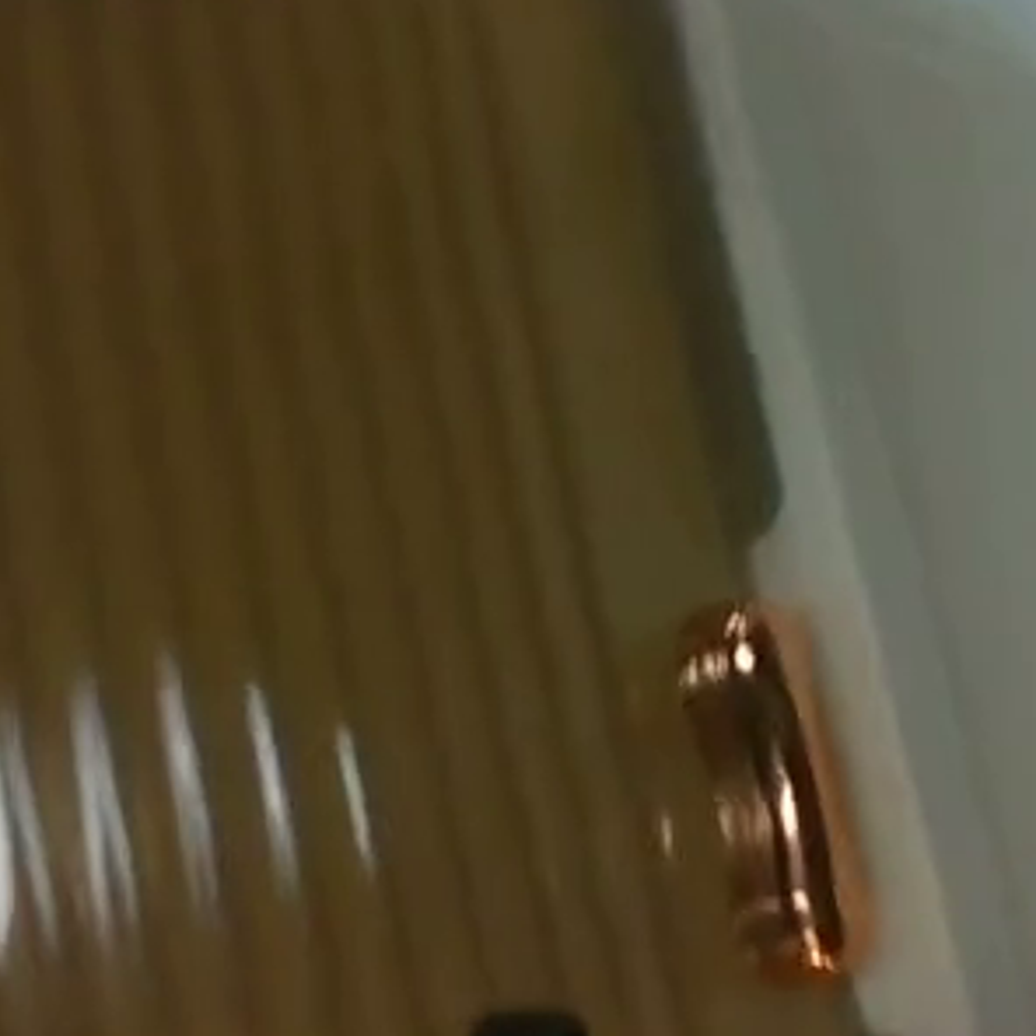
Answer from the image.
A gripper closing on the shiny copper-coloured handle at pixel 743,663 needs an opening of about 0.6 inches.
At full length, the shiny copper-coloured handle at pixel 743,663 measures close to 1.7 inches.
Along the camera's viewing axis, the shiny copper-coloured handle at pixel 743,663 is 9.9 inches out.
